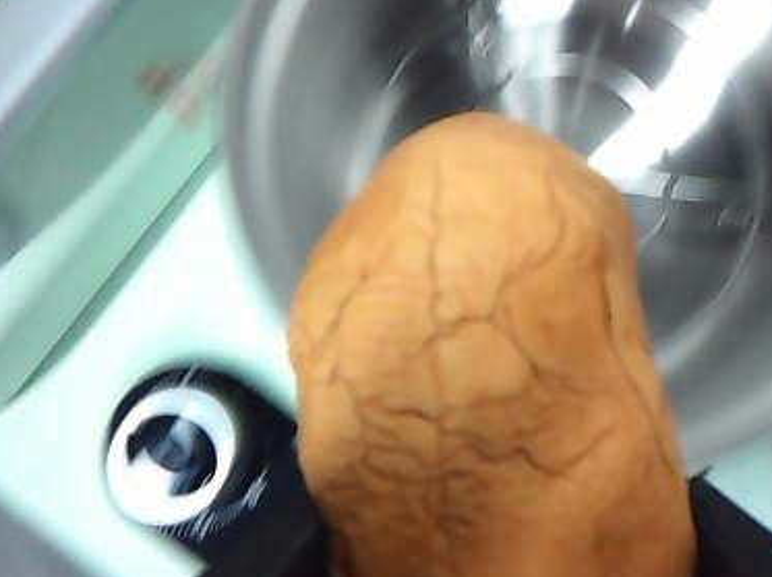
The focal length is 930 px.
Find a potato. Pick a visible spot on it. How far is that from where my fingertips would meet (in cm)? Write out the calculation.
Where the fingertips would meet: at (512, 512), depth ≈ 12.3 cm
Potato: at (491, 456), depth ≈ 10.2 cm
Forward = object depth - fingertip depth = 10.2 - 12.3 = -2.1 cm
Right of the fingertips ≈ -0.2 cm
Down from the fingertips ≈ -1.1 cm
Distance = sqrt(forward^2 + right^2 + down^2) = sqrt((-2.1)^2 + (-0.2)^2 + (-1.1)^2) = 2.4 cm
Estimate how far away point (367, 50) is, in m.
0.213
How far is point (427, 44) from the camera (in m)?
0.224
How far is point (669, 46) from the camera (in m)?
0.234
